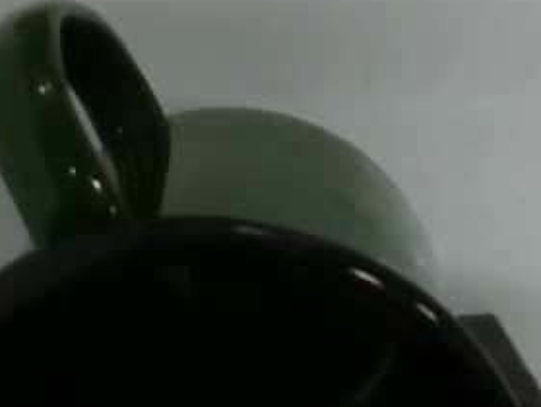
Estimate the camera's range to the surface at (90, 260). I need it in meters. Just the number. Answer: 0.138
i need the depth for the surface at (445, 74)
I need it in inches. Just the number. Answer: 9.9
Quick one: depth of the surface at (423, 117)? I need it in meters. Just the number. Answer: 0.252
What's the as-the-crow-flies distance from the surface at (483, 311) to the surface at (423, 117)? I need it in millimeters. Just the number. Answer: 44
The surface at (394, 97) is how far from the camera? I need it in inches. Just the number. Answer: 9.9
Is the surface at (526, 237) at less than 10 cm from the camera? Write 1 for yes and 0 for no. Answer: 0
